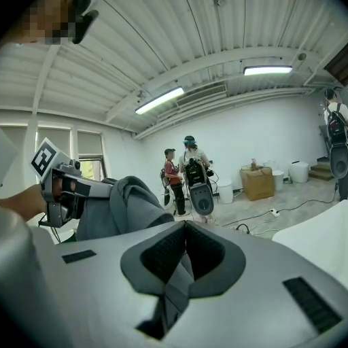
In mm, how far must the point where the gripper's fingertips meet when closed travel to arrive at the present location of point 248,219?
1822

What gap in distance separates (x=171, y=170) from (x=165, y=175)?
175mm

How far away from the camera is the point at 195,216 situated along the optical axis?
80.85 inches

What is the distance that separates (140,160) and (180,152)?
1453 mm

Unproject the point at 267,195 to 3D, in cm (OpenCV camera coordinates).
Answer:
(199.4, 49.5, 163.9)

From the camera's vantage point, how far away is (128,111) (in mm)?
2382

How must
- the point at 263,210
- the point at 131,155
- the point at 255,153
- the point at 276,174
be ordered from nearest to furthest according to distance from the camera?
the point at 263,210 < the point at 276,174 < the point at 255,153 < the point at 131,155

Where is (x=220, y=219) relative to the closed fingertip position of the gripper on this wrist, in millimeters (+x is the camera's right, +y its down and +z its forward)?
(808, 783, 1525)

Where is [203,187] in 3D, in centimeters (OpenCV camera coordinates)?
(40.7, 19.0, 140.9)

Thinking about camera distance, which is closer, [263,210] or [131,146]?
[263,210]

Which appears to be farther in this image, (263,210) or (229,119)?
(229,119)

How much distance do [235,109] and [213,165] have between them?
1814mm

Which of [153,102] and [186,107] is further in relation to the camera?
[186,107]

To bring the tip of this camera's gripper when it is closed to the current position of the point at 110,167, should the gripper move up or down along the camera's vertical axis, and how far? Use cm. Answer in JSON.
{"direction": "up", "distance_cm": 21.2}

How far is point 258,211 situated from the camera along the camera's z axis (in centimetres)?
138.4

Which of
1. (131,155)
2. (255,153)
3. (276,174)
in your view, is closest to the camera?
(276,174)

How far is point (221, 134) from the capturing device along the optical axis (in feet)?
8.578

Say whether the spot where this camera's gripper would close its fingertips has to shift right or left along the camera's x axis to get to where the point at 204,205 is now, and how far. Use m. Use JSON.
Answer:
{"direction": "right", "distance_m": 0.425}

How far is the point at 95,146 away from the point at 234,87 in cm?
404.4

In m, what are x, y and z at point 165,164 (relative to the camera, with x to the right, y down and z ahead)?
(-0.188, -0.200, 2.247)

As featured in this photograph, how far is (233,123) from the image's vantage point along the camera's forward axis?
2428 mm

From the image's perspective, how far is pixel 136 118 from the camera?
282.8 cm

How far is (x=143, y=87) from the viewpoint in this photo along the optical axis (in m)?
1.563

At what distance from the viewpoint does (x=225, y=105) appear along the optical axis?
236.6 cm

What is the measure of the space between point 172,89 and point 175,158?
1.980 m

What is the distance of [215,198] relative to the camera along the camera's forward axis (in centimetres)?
269.2

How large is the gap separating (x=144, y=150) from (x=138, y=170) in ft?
2.891
